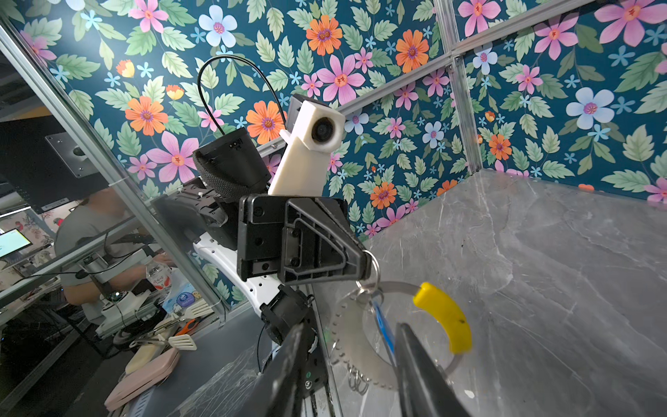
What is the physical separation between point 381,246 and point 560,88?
0.584 meters

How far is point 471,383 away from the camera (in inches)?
13.88

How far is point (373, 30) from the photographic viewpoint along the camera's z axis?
709mm

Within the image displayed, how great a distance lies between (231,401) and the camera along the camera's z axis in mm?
485

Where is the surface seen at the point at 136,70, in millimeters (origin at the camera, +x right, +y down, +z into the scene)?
(-523, -298, 571)

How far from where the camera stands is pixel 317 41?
673mm

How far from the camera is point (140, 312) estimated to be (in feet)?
3.322

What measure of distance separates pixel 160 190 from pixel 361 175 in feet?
1.940

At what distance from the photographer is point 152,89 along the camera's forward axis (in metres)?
0.588

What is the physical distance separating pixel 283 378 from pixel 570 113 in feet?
2.565

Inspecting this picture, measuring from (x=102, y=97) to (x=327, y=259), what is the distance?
29.31 inches

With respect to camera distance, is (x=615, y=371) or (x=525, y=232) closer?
(x=615, y=371)

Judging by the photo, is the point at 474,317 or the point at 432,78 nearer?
the point at 474,317

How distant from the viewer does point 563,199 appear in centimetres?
58.0

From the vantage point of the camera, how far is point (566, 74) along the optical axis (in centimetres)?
54.0

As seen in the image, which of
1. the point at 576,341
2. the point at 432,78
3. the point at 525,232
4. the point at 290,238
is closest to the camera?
the point at 290,238

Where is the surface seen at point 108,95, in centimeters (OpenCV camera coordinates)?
(-58.5, -24.0, 56.7)

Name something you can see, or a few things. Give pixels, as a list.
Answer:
- blue-tagged key [383, 325]
- yellow sleeve [444, 318]
